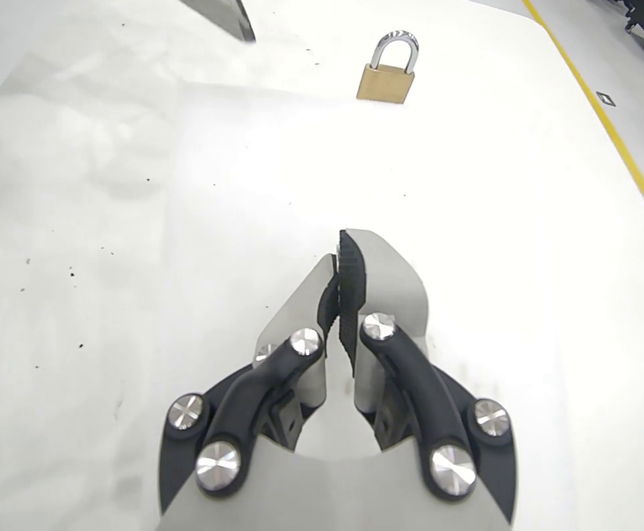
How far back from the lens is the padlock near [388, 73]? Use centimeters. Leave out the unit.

26.5

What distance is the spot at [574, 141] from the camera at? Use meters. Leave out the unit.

0.316

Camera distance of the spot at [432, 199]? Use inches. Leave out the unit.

9.5

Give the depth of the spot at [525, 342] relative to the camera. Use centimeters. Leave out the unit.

19.9

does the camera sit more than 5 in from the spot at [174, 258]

Yes.

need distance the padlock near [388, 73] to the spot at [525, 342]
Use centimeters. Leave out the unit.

23.6

